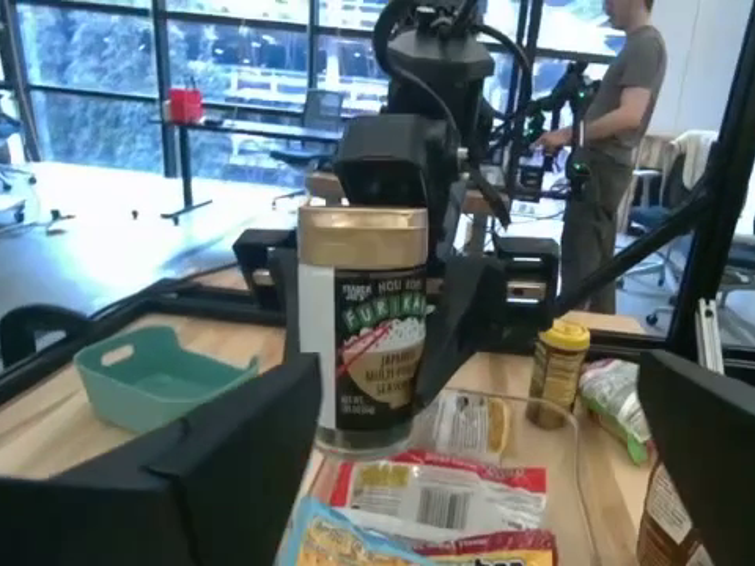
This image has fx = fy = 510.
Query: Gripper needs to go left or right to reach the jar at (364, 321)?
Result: left
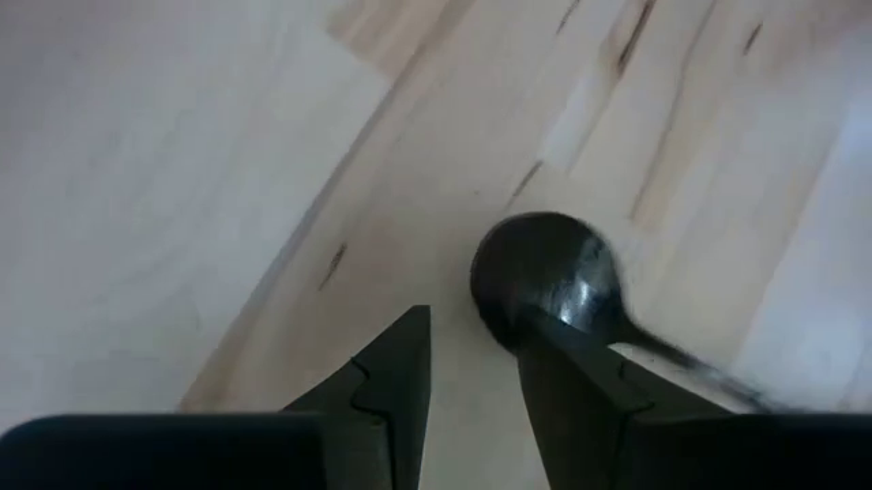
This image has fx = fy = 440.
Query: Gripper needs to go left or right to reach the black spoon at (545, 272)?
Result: right
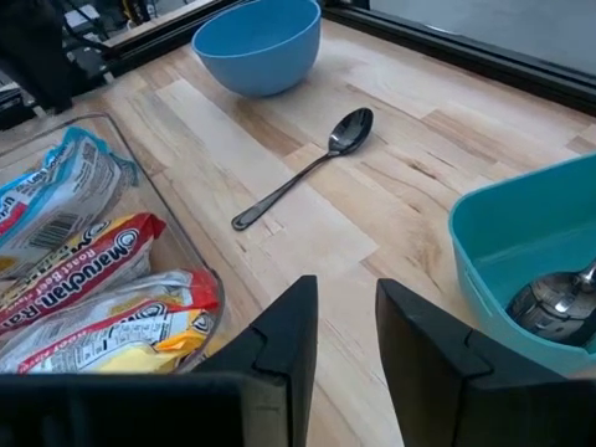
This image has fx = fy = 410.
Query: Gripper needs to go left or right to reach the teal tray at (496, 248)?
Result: right
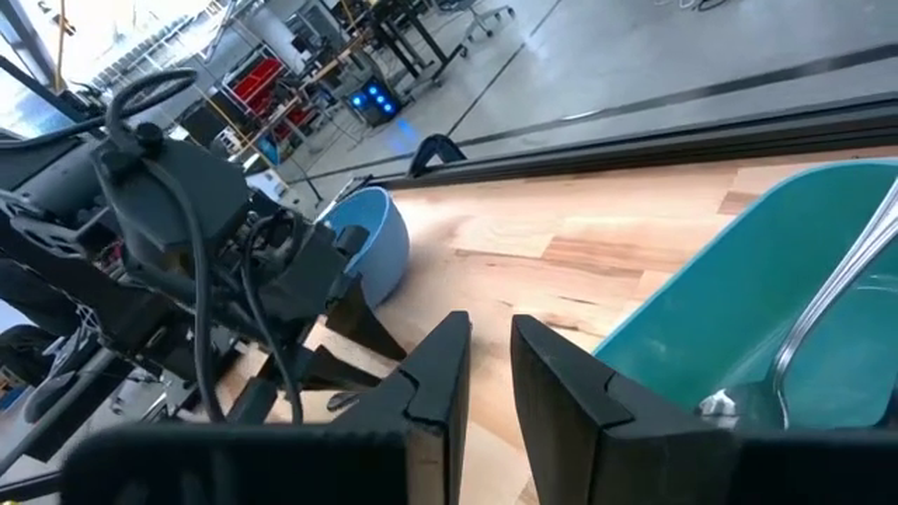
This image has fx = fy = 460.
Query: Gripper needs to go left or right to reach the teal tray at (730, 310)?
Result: right
